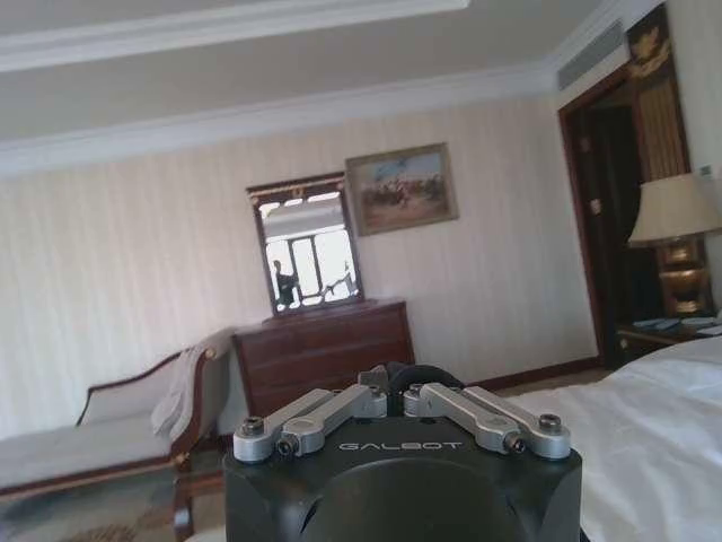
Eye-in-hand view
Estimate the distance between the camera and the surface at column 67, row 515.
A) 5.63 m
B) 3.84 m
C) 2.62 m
C)
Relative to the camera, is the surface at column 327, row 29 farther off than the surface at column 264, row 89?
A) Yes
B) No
B)
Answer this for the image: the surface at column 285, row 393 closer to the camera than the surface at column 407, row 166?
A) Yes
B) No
A)
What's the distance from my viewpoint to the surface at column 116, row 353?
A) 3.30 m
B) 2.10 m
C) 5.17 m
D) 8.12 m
A)
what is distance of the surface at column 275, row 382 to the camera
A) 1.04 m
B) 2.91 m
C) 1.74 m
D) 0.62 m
B)
